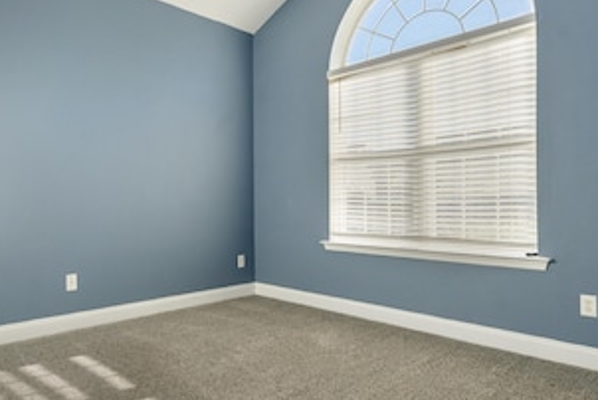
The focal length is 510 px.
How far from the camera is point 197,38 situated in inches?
166

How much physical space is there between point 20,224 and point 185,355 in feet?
4.58

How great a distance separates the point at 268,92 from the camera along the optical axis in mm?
4575

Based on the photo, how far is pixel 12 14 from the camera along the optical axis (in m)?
3.10

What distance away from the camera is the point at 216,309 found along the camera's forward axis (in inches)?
160

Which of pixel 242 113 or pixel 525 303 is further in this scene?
pixel 242 113

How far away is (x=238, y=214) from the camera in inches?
180

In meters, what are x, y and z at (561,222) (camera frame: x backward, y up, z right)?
(-3.02, -0.12, 1.43)

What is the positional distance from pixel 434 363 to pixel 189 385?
137 centimetres

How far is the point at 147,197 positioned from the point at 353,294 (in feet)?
5.80

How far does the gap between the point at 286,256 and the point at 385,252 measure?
1.02m

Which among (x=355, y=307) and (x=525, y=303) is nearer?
(x=525, y=303)

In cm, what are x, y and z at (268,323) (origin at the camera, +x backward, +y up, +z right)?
(-369, -90, -25)

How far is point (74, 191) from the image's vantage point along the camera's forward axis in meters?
3.43

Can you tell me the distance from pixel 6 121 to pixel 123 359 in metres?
1.69

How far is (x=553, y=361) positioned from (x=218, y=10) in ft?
11.4

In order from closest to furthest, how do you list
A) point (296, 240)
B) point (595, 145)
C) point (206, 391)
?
point (206, 391) < point (595, 145) < point (296, 240)

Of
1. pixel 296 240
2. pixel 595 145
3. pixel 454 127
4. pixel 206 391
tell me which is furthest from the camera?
pixel 296 240

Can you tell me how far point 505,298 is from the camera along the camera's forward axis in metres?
3.22

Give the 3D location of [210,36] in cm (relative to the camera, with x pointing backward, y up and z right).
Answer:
(-432, 142, -79)

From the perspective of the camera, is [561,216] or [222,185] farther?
[222,185]

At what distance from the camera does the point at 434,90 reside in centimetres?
362

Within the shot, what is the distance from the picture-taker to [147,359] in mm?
2846
